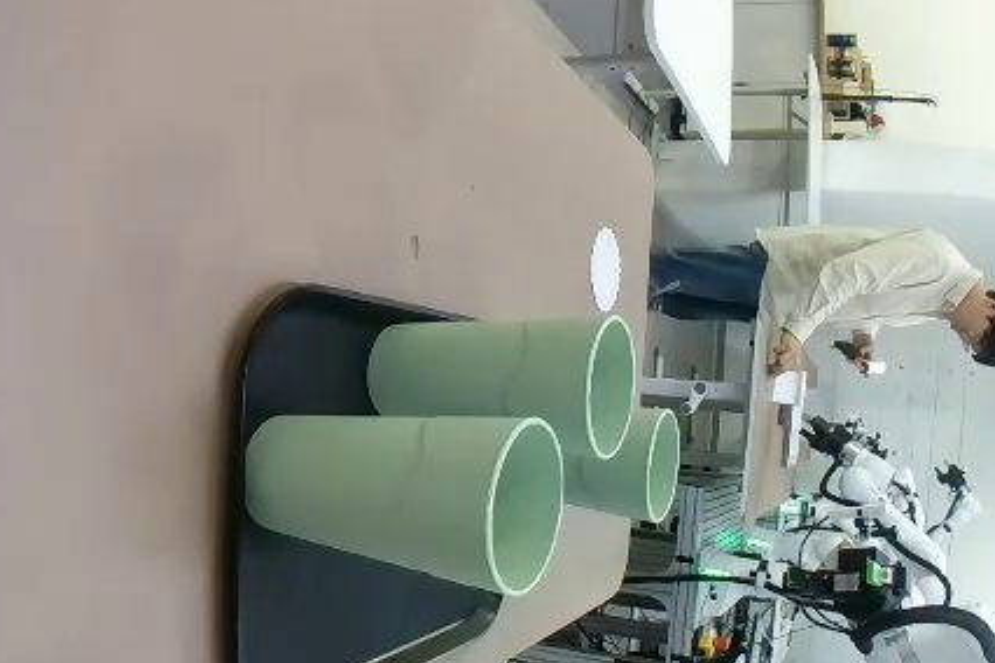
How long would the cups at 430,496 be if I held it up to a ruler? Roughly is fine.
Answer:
7 in.
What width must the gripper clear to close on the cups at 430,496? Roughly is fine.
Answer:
3 in.
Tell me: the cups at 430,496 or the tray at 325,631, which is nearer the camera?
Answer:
The cups.
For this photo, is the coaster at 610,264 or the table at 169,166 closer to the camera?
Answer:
The table.
